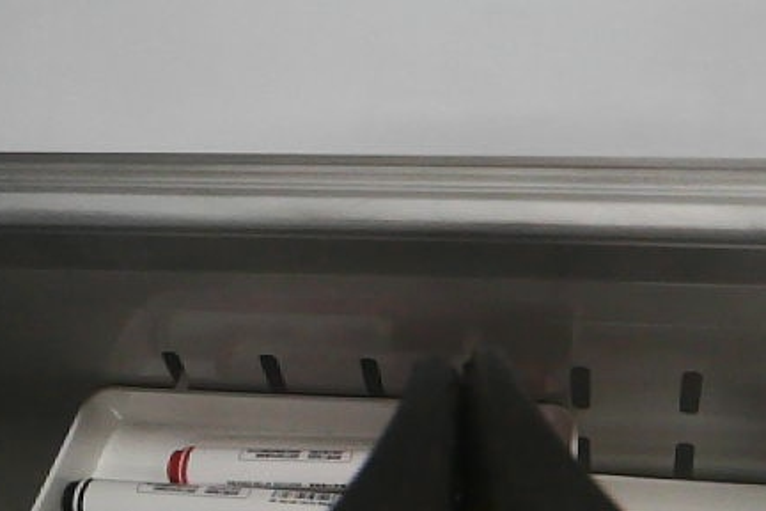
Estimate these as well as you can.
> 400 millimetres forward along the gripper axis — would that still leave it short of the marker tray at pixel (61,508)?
no
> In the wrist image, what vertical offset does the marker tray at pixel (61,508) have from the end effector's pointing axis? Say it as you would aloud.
down by one hundred fifty-six millimetres
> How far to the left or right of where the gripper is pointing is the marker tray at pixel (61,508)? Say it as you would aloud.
left by one hundred forty-eight millimetres
